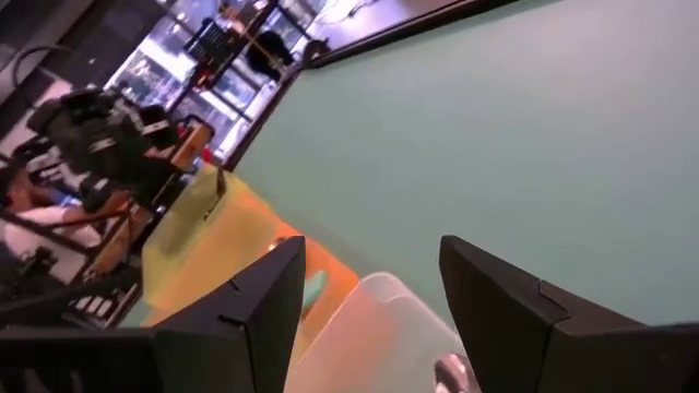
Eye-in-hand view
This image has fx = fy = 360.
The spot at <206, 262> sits 15.6in from the camera.
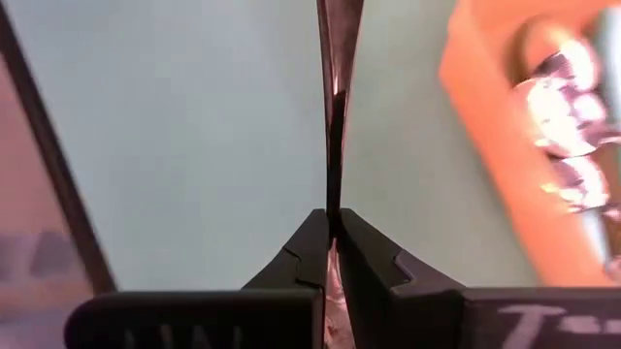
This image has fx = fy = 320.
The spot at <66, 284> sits 8.6in from the camera.
